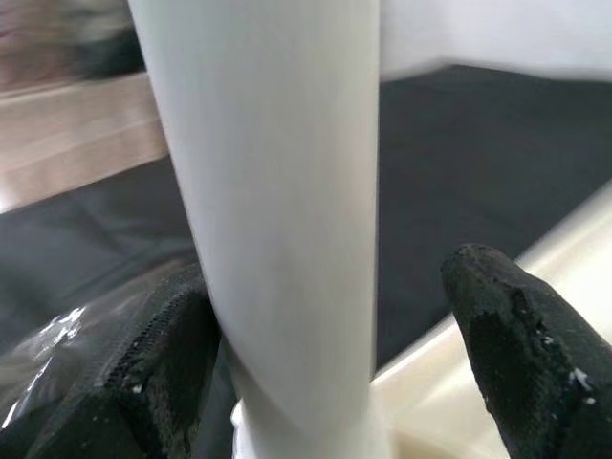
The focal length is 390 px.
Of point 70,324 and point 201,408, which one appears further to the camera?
point 70,324

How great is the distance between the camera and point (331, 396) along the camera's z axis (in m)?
0.080

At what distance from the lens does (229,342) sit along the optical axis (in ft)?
0.259

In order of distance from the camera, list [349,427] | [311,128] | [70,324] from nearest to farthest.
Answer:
[311,128]
[349,427]
[70,324]

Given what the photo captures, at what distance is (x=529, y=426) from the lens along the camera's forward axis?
6.4cm

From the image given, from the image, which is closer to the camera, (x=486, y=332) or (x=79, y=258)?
(x=486, y=332)

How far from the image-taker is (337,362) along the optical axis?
77mm

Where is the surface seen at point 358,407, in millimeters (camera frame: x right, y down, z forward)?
(11, 40, 86)

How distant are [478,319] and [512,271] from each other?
1.2cm

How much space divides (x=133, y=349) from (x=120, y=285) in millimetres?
234

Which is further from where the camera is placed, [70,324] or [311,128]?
[70,324]

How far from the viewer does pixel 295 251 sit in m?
0.065

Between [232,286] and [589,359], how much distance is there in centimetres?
5.7

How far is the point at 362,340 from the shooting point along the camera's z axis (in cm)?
8.1

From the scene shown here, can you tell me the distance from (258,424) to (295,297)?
36 millimetres

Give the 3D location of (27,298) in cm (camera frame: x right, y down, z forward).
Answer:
(-19.6, 5.1, 27.0)

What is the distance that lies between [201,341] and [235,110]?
4.5 cm

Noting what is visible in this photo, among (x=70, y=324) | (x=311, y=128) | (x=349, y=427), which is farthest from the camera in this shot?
(x=70, y=324)

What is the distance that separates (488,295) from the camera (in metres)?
0.074

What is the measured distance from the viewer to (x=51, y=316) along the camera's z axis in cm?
25.3

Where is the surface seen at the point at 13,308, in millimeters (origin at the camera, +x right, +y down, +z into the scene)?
(-201, 57, 264)

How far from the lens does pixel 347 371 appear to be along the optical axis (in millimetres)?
79
